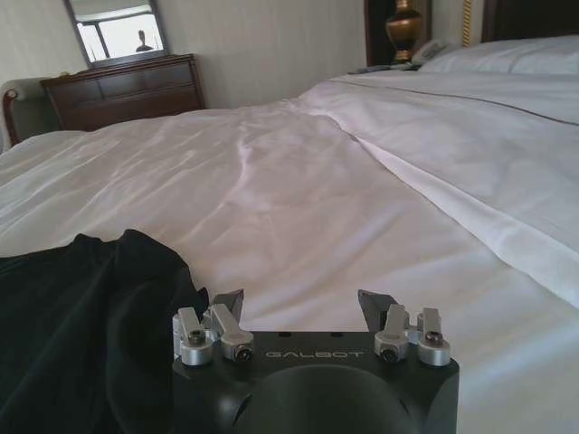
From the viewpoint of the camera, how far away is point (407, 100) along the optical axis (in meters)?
0.69

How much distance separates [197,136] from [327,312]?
0.83m

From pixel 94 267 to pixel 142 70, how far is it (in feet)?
8.70

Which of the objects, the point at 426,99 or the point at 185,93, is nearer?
the point at 426,99

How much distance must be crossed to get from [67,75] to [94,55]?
464mm

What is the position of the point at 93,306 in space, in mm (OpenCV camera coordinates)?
(-171, 77, 312)

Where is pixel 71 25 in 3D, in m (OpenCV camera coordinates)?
(-1.712, -1.562, 2.806)

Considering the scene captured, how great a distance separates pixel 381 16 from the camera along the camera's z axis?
2978mm

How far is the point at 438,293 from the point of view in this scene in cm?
27.6

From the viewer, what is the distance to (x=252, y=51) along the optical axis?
3.11m

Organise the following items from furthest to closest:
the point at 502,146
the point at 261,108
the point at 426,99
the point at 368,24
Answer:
the point at 368,24 → the point at 261,108 → the point at 426,99 → the point at 502,146

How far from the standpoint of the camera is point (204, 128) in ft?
3.60

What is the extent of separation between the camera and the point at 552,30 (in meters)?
1.36

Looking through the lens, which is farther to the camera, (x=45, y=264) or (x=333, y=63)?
(x=333, y=63)

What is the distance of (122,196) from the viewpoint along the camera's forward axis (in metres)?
0.59

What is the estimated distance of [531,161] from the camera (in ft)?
1.16

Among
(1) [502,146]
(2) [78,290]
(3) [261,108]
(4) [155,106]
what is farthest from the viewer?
(4) [155,106]

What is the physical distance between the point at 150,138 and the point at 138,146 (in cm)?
8.9

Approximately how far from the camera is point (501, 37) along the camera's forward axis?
158.7 cm

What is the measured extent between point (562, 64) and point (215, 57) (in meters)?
2.74

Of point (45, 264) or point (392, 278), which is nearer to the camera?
point (392, 278)

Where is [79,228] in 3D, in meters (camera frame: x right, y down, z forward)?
(-0.301, 0.012, 0.513)

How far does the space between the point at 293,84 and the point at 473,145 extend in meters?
3.07
